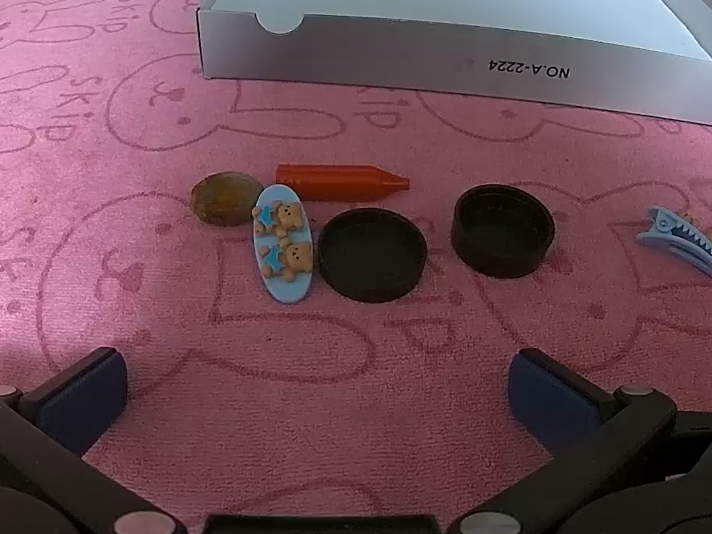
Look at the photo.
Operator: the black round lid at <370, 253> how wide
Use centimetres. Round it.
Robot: Around 3 centimetres across.
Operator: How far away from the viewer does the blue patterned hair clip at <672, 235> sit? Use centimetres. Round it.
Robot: The depth is 18 centimetres.
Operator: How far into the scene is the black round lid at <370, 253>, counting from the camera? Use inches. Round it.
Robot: Roughly 7 inches.
